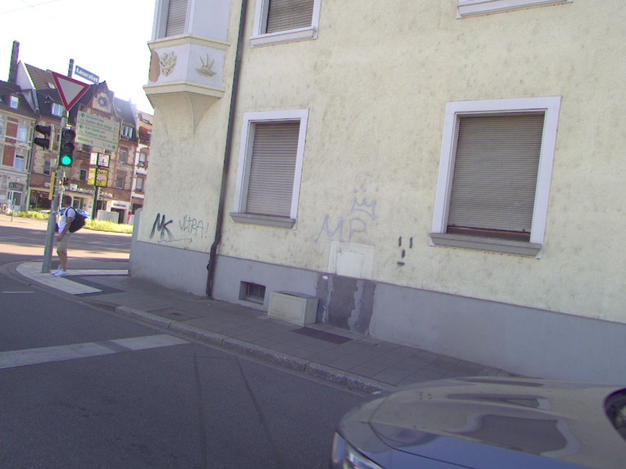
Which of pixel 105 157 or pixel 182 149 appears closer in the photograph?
pixel 182 149

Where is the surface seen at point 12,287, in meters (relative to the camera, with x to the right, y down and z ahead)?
(-5.44, 0.93, 8.37)

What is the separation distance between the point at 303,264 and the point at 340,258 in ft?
2.43

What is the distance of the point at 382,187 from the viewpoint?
7.29 metres

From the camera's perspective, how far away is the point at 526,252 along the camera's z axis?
602cm

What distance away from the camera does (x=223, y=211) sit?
9002mm

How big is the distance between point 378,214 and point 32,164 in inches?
2358

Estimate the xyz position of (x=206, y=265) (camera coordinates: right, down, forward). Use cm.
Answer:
(-215, 61, 921)

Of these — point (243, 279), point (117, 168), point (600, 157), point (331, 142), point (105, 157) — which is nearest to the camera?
point (600, 157)

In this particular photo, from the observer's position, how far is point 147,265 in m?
10.2

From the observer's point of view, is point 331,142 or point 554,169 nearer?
point 554,169

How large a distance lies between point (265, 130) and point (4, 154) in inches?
2217

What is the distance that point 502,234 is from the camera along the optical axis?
6444mm

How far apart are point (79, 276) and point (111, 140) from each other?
128 inches

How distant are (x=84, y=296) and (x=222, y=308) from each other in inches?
98.4

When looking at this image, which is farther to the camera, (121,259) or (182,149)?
(121,259)

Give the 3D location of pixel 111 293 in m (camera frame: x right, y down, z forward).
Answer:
(-3.80, 1.09, 8.69)

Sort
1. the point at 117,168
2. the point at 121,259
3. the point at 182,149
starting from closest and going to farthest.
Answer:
the point at 182,149, the point at 121,259, the point at 117,168

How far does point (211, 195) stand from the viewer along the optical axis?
934 cm

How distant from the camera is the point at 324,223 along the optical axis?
7841 millimetres

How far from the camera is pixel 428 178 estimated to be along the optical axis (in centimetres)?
689

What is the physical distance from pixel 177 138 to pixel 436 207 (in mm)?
5930

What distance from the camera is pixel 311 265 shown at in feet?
26.1
